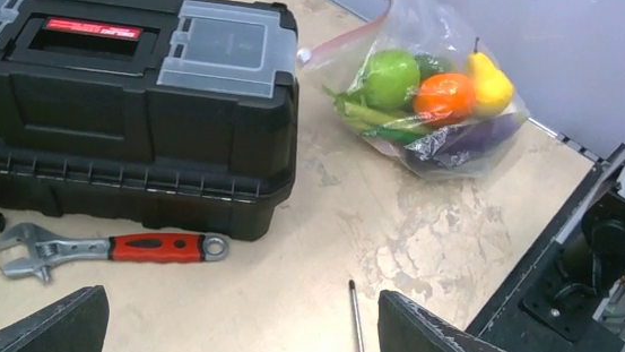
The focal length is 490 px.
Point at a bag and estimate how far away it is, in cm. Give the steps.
Pixel: (416, 84)
Opposite edges: (364, 26), (491, 169)
Apparent span = sqrt((491 - 364)^2 + (169 - 26)^2) = 191 px
Physical span ≈ 27.2 cm
Depth = focal length * physical span / apparent span = 490 * 27.2 / 191 = 69.8 cm
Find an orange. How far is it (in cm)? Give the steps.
Pixel: (443, 102)
Opposite edges: (412, 107), (474, 92)
Apparent span = sqrt((474 - 412)^2 + (107 - 92)^2) = 64 px
Physical span ≈ 8.2 cm
Depth = focal length * physical span / apparent span = 490 * 8.2 / 64 = 62.8 cm
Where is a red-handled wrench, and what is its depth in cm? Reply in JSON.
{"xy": [157, 246], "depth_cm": 55.5}
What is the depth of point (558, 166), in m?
0.73
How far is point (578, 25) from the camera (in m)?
0.72
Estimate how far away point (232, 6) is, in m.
0.51
